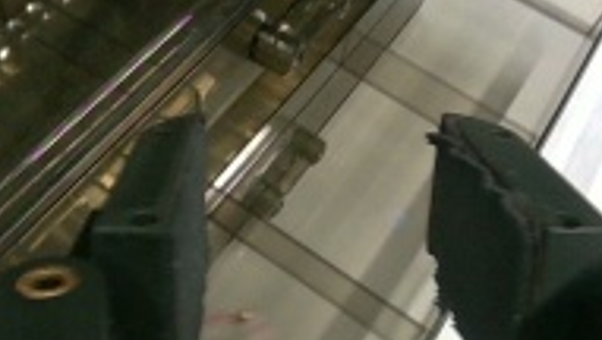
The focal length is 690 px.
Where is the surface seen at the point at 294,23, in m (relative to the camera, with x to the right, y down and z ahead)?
(-0.002, -0.036, 0.166)

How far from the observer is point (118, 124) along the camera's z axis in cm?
12.7

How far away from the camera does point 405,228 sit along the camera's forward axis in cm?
23.6

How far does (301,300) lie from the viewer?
21.8 cm

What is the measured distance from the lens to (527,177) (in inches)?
3.49

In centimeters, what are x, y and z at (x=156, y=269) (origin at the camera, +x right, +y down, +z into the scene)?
(-1.6, 1.1, 7.5)

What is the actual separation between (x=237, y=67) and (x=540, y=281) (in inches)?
4.04

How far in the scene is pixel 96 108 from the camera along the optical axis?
0.126 metres

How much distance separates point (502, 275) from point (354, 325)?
136 mm

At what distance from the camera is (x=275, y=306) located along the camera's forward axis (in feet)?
0.709

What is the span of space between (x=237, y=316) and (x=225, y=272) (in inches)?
0.60

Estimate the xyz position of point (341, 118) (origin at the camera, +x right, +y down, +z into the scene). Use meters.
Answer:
(0.015, -0.020, 0.259)

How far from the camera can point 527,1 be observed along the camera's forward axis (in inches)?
10.03

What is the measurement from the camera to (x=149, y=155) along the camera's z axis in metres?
0.093

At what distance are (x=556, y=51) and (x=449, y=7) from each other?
0.157 feet

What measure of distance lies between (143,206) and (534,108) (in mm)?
222

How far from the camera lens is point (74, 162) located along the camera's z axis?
12.1cm

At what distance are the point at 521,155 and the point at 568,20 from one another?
176 mm
